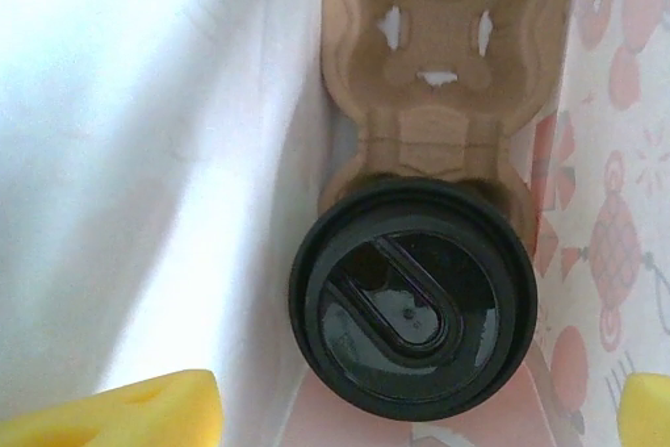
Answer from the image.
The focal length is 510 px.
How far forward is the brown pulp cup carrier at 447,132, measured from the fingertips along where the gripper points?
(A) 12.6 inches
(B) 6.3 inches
(B)

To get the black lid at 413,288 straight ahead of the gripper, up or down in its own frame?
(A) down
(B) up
(A)

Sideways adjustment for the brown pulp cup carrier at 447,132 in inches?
Right: 0.5 inches

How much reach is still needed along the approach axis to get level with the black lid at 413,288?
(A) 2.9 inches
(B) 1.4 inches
(A)

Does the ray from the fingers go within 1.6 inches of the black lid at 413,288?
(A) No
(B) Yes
(B)

